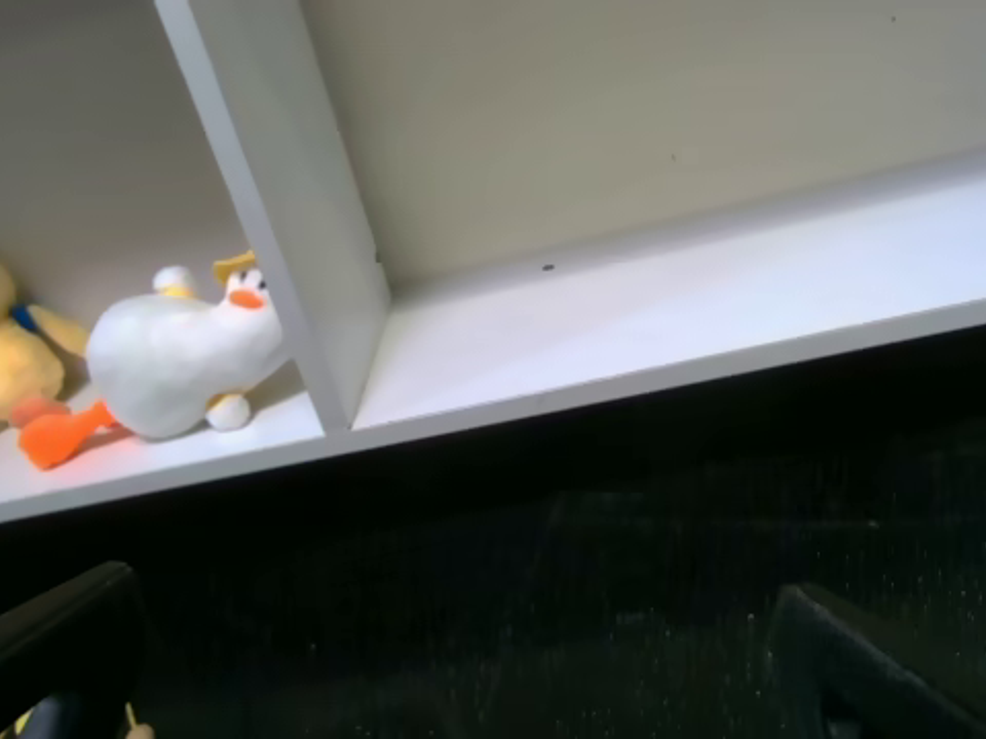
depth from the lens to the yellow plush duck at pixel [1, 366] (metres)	0.414
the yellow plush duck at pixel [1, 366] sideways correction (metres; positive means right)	-0.294
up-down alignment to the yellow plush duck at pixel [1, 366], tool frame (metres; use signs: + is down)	0.117
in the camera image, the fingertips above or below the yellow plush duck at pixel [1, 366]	below
